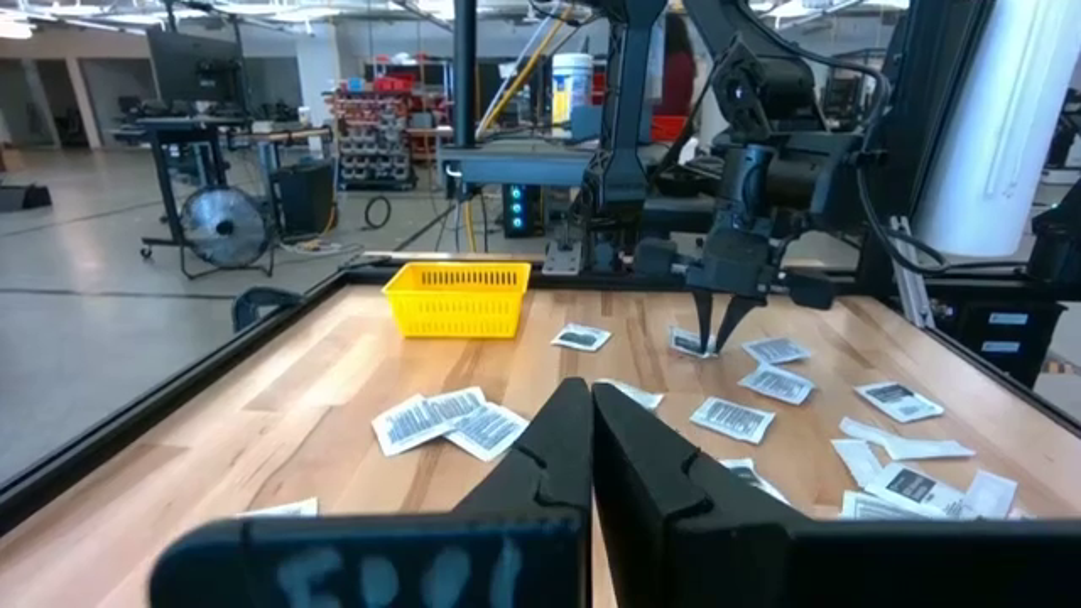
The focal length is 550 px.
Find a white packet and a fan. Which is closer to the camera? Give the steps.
White packet: at (730, 419), depth ≈ 43.6 cm
Fan: at (223, 220), depth ≈ 283.3 cm
Depths: 43.6 < 283.3
Closer: white packet
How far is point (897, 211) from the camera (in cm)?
67.0
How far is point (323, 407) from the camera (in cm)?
44.8
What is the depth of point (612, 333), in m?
0.576
